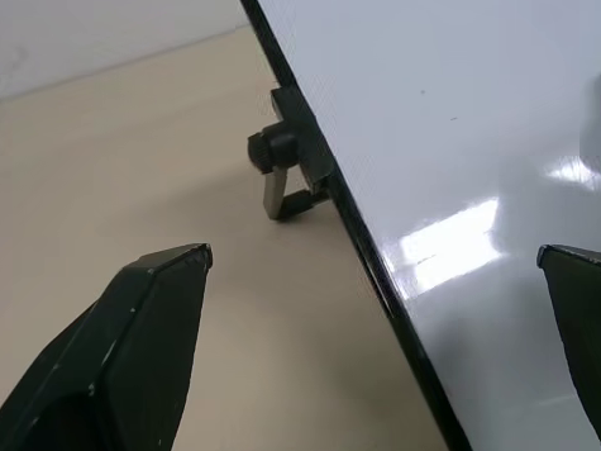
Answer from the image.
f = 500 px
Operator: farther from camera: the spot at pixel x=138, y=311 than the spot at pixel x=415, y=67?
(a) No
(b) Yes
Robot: (a)
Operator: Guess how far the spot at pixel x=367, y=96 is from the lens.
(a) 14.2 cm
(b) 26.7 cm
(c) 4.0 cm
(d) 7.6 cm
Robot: (a)
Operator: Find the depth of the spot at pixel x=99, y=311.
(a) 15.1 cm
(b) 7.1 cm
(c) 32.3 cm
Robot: (b)
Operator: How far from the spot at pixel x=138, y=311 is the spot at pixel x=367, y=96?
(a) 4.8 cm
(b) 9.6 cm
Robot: (b)
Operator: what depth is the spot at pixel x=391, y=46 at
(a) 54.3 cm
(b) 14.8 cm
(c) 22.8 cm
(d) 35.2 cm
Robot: (b)
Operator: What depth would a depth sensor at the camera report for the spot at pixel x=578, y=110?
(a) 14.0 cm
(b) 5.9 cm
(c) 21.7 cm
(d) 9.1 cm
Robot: (a)
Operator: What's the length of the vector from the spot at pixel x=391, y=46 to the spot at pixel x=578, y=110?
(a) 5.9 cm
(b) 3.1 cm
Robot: (a)
